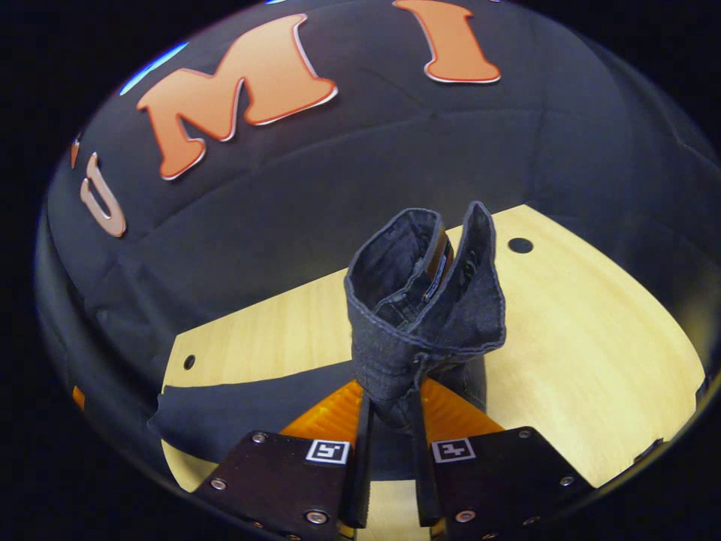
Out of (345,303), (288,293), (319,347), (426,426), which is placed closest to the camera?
(426,426)

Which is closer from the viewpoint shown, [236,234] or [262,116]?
[262,116]

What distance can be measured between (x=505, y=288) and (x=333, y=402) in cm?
36.1

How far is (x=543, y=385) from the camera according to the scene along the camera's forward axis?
203 millimetres

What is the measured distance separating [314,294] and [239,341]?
222 mm

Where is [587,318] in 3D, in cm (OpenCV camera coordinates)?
(34.2, 8.2, 23.6)

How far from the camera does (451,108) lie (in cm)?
30.9

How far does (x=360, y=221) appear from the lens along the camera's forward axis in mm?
469

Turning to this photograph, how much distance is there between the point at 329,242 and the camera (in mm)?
493

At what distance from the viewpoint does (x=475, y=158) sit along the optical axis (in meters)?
0.390

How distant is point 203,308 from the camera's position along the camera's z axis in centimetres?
58.4

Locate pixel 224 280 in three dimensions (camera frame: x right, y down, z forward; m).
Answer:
(-0.333, 0.025, 0.524)

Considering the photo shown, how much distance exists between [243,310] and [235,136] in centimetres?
47.2

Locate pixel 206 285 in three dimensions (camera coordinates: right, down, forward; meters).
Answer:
(-0.397, 0.039, 0.525)

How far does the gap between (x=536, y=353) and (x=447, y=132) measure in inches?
17.01

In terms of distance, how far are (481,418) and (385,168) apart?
1.377 feet

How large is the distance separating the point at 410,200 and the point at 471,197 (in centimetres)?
14.3

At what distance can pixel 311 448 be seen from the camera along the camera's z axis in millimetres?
61

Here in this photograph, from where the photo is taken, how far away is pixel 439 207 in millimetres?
471

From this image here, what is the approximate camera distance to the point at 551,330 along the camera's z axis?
25.6 centimetres

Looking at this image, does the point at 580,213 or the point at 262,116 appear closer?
the point at 262,116

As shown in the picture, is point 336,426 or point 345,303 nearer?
point 336,426

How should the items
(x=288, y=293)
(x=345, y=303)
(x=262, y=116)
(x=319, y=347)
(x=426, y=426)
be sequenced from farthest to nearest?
(x=288, y=293) → (x=345, y=303) → (x=319, y=347) → (x=262, y=116) → (x=426, y=426)
